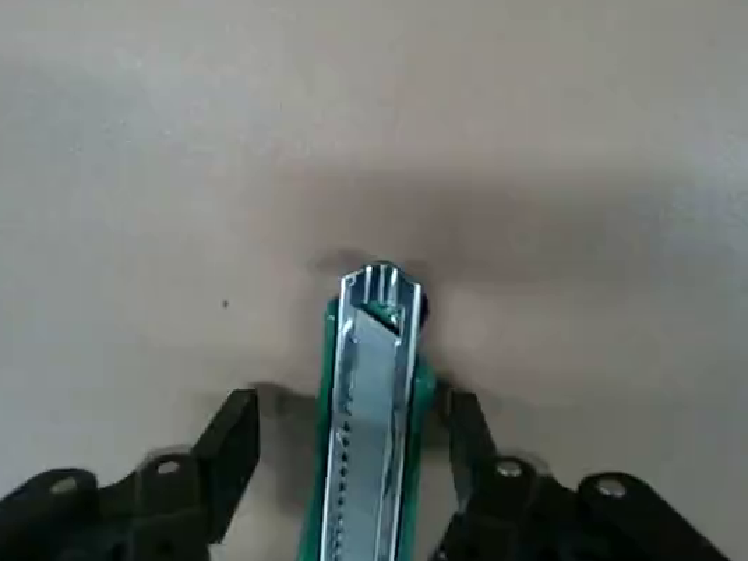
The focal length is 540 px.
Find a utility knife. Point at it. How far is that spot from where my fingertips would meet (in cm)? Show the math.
Where the fingertips would meet: at (356, 415), depth ≈ 15.6 cm
Utility knife: at (370, 422), depth ≈ 14.1 cm
Forward = object depth - fingertip depth = 14.1 - 15.6 = -1.5 cm
Right of the fingertips ≈ 0.5 cm
Down from the fingertips ≈ -0.3 cm
Total distance = √(forward² + right² + down²) = √((-1.5)² + 0.5² + (-0.3)²) = 1.6 cm
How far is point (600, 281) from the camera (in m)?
0.149
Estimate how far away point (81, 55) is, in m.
0.149
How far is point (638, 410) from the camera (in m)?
0.152
